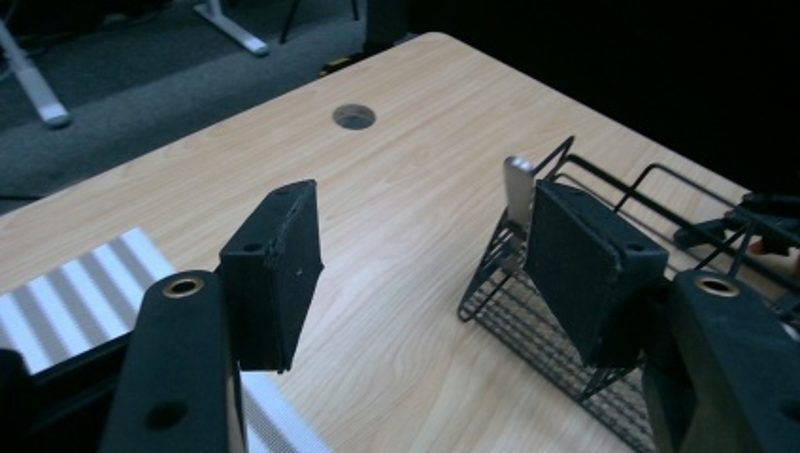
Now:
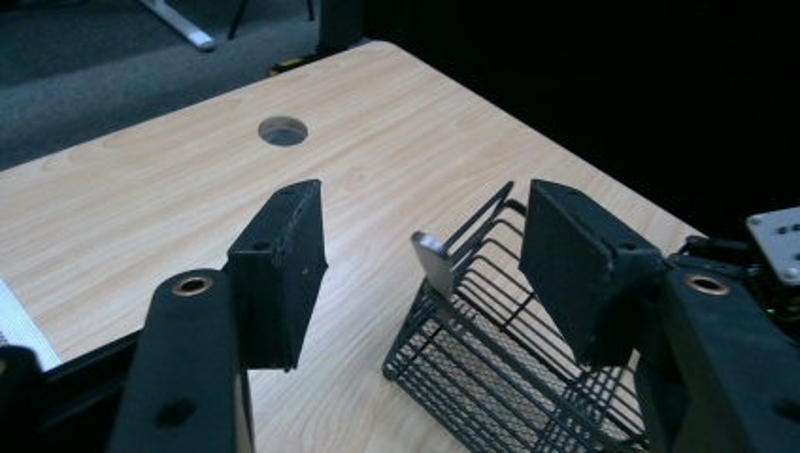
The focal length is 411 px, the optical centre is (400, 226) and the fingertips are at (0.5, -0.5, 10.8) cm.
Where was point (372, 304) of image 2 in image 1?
[445, 260]
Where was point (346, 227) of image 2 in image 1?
[416, 197]
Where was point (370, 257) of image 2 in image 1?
[440, 222]
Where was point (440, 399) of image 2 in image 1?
[516, 329]
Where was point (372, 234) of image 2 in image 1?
[440, 203]
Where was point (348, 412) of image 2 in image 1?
[430, 346]
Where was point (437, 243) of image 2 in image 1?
[525, 165]
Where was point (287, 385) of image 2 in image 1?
[377, 324]
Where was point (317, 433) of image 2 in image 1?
[406, 361]
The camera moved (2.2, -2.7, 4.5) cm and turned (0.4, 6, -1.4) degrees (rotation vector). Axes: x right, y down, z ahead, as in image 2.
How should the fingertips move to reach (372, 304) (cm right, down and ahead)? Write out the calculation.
Same point in image 1: (445, 260)
Lens distortion: small
With the camera's turn undone = (445, 260) rotated by (-0.4, -6, 1.4) degrees = (401, 263)
Parallax in y = 263 - 304 = -41 px
Pixels from centre = 263 - 226 = 37 px
Depth = (focal length * move down - pixels from centre * move ahead) / parallax = (411 * (-2.7) - 37 * 4.5) / (-41) = (-1109.7 - 166.5) / (-41) = -1276.2 / (-41) = 31.1 cm
Right of the camera = (x - centre x) * depth / focal length = (372 - 400) * 31.1 / 411 = -2.1 cm
Down from the camera = (y - centre y) * depth / focal length = (304 - 226) * 31.1 / 411 = 5.9 cm
Offset = (right, down, depth) - fingertips = (-2.1, 5.9, 31.1) - (0.5, -0.5, 10.8) = (-2.6, 6.4, 20.3) cm
Would closing now pinch that exact spot? no
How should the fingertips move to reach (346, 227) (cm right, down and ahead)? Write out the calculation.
Same point in image 1: (416, 197)
Lens distortion: small
With the camera's turn undone = (416, 197) rotated by (-0.4, -6, 1.4) degrees = (374, 200)
Parallax in x = 374 - 346 = 28 px
Pixels from centre = 374 - 400 = -26 px
Depth = (focal length * move right - pixels from centre * move ahead) / parallax = (411 * 2.2 - (-26) * 4.5) / 28 = (904.2 - (-117)) / 28 = 1021.2 / 28 = 36.5 cm
Right of the camera = (x - centre x) * depth / focal length = (346 - 400) * 36.5 / 411 = -4.8 cm
Down from the camera = (y - centre y) * depth / focal length = (227 - 226) * 36.5 / 411 = 0.1 cm
Offset = (right, down, depth) - fingertips = (-4.8, 0.1, 36.5) - (0.5, -0.5, 10.8) = (-5.3, 0.6, 25.7) cm
Would closing now pinch that exact spot? no
